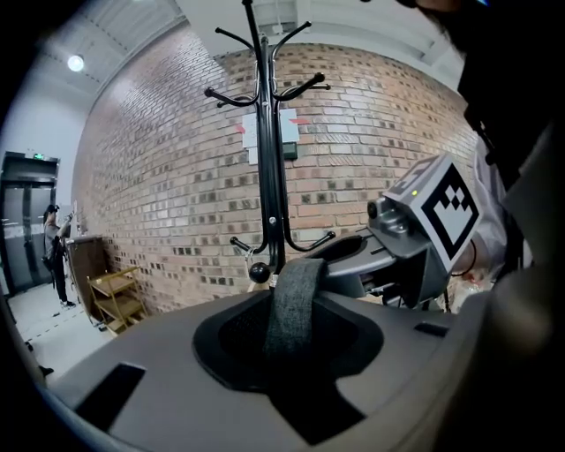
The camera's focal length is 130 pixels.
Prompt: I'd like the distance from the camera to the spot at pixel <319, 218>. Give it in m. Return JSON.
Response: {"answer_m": 0.608}

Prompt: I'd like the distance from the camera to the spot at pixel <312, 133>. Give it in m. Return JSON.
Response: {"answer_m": 0.571}

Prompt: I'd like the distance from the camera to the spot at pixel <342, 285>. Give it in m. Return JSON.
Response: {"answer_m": 0.090}

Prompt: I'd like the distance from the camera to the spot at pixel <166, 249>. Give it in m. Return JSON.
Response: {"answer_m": 0.686}

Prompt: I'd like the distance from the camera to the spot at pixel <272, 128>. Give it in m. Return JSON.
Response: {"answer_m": 0.230}

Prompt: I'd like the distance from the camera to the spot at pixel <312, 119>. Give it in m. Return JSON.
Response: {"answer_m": 0.563}

